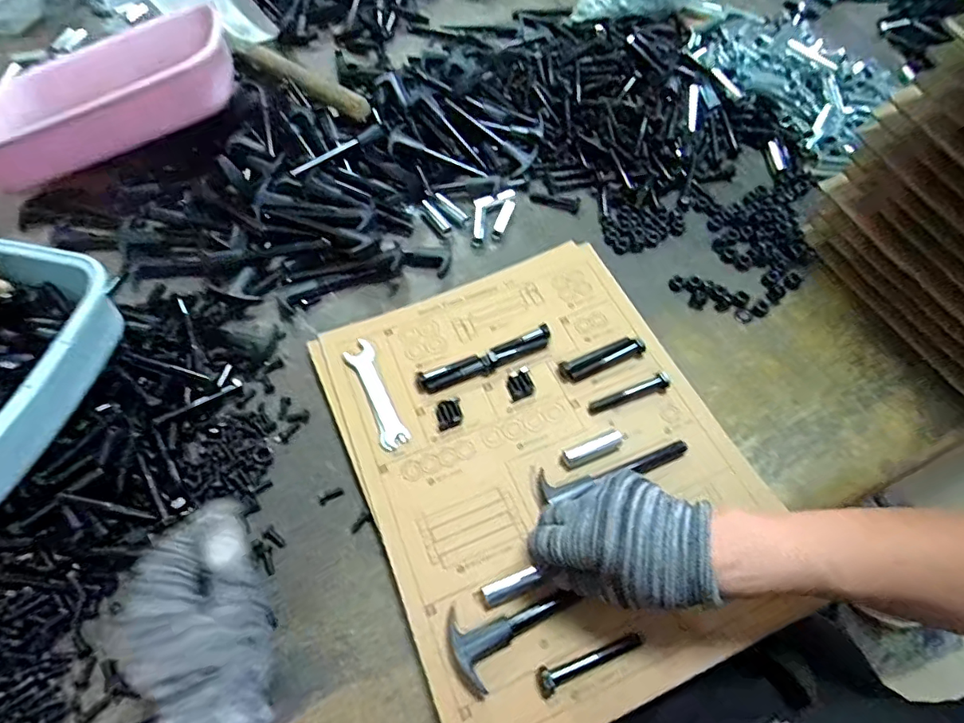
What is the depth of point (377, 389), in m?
0.464
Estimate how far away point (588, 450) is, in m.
0.432
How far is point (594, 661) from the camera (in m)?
0.347
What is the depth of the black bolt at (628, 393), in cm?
46.3
